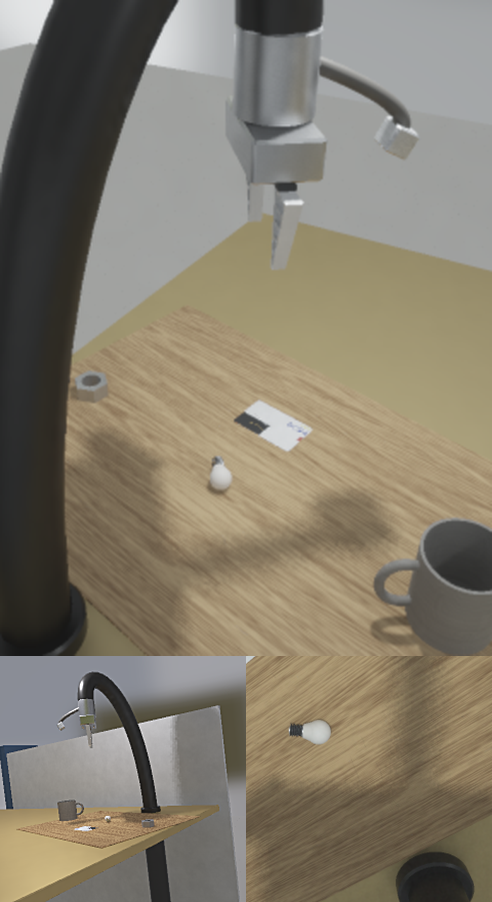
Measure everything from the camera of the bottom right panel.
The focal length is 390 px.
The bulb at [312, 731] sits 38.1 cm from the camera.
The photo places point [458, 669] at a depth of 38.8 cm.
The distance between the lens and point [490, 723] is 41.6 cm.
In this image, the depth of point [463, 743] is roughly 42.4 cm.
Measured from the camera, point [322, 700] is 39.0 cm away.
